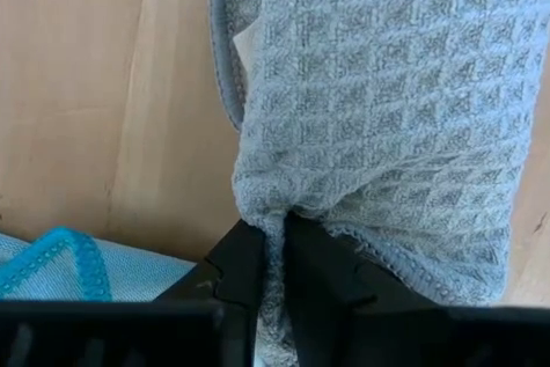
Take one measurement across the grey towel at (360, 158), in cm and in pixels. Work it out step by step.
Physical size ≈ 6.9 cm
Edge pixels: (237, 158), (525, 158)
Size in pixels = 525 - 237 = 288 px
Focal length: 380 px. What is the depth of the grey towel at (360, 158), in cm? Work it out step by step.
Depth = focal length * physical size / size in pixels = 380 * 6.9 / 288 = 9.1 cm
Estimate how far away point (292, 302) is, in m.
0.09
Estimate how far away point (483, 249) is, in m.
0.10
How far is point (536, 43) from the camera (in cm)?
8.3
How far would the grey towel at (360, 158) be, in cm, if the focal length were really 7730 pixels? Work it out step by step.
Depth = focal length * physical size / size in pixels = 7730 * 6.9 / 288 = 185.2 cm
